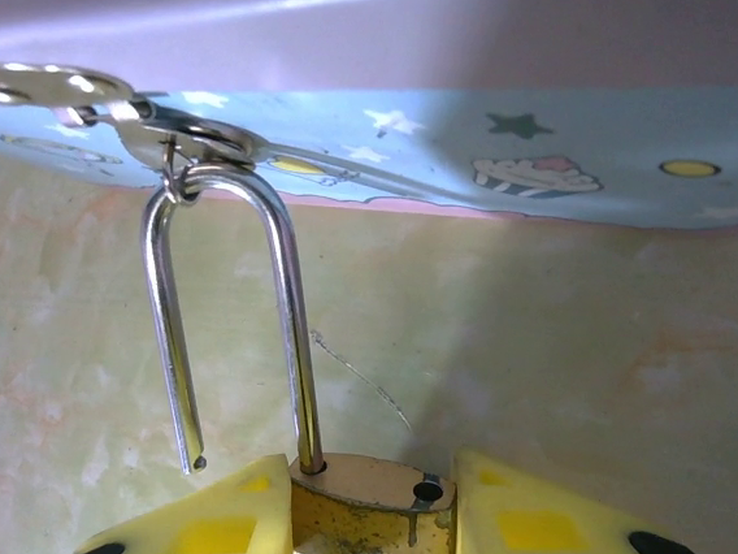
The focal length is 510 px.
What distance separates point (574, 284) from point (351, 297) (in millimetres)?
45

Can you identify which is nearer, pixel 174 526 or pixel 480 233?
pixel 174 526

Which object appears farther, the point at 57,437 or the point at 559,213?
the point at 57,437

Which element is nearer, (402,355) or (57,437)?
(402,355)

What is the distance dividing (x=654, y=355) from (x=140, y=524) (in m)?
0.08

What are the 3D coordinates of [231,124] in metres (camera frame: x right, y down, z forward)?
(-0.019, -0.022, 0.072)

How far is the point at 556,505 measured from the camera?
0.07 metres

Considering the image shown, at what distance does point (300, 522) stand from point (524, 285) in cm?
5.7

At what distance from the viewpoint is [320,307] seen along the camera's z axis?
0.11 meters

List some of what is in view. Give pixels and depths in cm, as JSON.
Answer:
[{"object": "padlock", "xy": [360, 539], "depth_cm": 7.7}]

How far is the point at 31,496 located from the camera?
14.9 cm

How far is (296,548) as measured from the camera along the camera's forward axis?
0.08m

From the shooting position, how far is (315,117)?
65 millimetres

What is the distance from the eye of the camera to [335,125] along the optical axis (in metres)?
0.07

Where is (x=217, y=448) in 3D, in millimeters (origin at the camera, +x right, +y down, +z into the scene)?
(-37, 41, 121)

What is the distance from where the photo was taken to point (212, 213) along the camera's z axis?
130 millimetres

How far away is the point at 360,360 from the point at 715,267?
0.218 ft

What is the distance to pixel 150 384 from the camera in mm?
133
